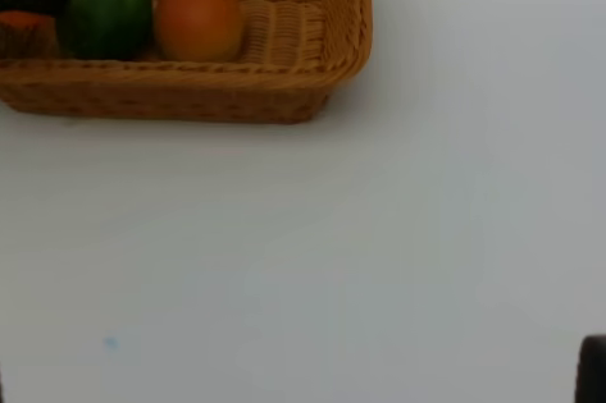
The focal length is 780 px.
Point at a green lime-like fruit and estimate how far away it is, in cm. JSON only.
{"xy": [108, 10], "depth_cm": 55.1}
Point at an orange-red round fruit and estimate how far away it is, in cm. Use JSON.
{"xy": [197, 18], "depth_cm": 55.1}
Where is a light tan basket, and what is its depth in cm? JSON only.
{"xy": [176, 99], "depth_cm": 52.2}
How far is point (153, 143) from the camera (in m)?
0.541
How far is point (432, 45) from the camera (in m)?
0.601
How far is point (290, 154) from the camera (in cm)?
53.0
